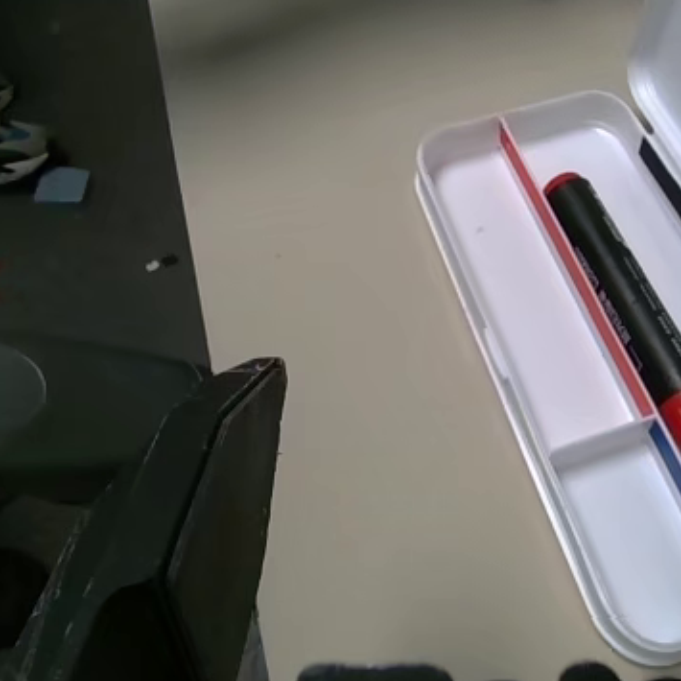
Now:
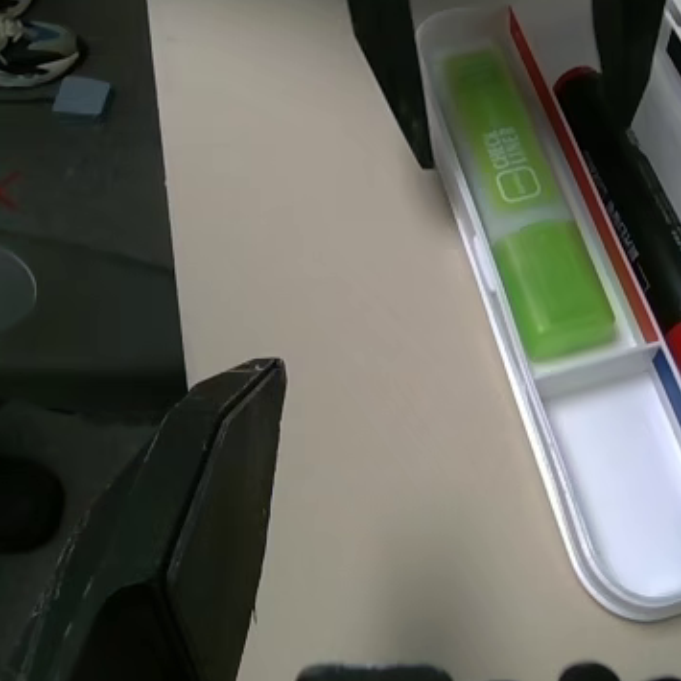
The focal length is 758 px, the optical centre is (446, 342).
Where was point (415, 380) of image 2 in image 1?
[438, 459]
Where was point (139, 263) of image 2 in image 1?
[143, 355]
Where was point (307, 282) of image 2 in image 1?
[334, 374]
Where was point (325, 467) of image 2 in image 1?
[361, 542]
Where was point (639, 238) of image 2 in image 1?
[630, 323]
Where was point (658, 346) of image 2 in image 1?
[654, 418]
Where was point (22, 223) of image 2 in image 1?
[2, 313]
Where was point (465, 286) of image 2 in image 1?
[476, 372]
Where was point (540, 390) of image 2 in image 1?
[552, 461]
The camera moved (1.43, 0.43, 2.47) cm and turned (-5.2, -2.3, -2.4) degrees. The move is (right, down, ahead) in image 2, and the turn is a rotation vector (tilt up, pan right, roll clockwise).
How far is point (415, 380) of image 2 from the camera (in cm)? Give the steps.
Same point in image 1: (438, 459)
Lens distortion: small
Corrected for the turn = (438, 459) rotated by (5.2, 2.3, 2.4) degrees = (465, 390)
Disparity in x = 465 − 415 = 50 px
Pixels from centre = 465 − 446 = 19 px
Depth = (focal length × move right − pixels from centre × move ahead) / disparity = (758 × 1.43 − 19 × 2.47) / 50 = (1083.94 − 46.93) / 50 = 1037.01 / 50 = 20.7 cm
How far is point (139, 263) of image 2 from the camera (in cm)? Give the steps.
Same point in image 1: (143, 355)
Lens distortion: small
Corrected for the turn = (143, 355) rotated by (5.2, 2.3, 2.4) degrees = (178, 274)
Disparity in x = 178 − 139 = 39 px
Pixels from centre = 178 − 446 = -268 px
Depth = (focal length × move right − pixels from centre × move ahead) / disparity = (758 × 1.43 − (-268) × 2.47) / 39 = (1083.94 − (-661.96)) / 39 = 1745.9 / 39 = 44.8 cm
